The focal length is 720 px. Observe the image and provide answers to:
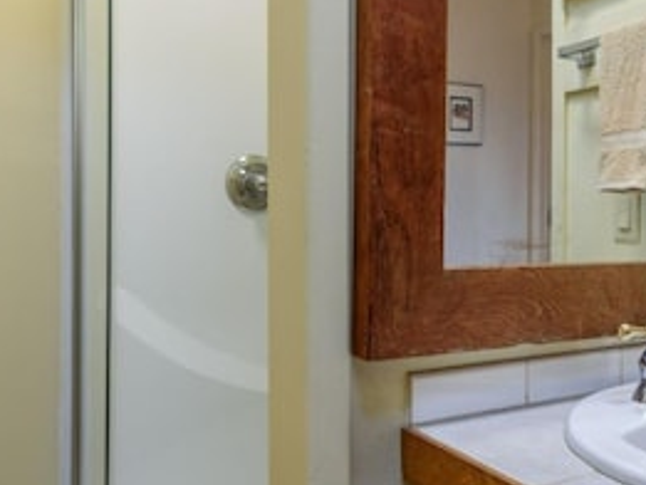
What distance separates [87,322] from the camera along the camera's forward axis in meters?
1.89

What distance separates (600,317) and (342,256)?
351 millimetres

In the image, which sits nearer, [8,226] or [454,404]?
[454,404]

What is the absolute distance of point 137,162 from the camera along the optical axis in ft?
6.21

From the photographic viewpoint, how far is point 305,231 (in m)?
0.74

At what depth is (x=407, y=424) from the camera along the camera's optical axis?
789 millimetres

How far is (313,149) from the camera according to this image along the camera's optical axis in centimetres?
74

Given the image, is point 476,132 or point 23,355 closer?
point 476,132

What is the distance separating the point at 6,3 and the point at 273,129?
4.28ft

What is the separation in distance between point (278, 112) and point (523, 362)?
1.33 feet

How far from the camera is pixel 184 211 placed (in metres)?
1.93

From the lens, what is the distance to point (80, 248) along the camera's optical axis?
6.22ft

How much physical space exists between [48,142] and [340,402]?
138 centimetres

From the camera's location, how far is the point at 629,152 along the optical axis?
1.00 meters

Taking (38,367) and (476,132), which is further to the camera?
(38,367)

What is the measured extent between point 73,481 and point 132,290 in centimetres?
48

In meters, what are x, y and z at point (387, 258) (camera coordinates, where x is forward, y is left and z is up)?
(0.75, -0.07, -0.02)

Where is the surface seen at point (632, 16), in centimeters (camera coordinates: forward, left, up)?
(102, -47, 34)

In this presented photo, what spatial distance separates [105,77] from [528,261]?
1340 millimetres

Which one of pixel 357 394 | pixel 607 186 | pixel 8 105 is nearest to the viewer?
pixel 357 394

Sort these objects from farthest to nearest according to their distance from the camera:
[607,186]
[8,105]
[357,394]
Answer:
[8,105] > [607,186] > [357,394]

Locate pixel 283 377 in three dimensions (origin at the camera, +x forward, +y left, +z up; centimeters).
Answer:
(80, 4, -15)

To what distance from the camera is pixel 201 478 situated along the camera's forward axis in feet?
6.44
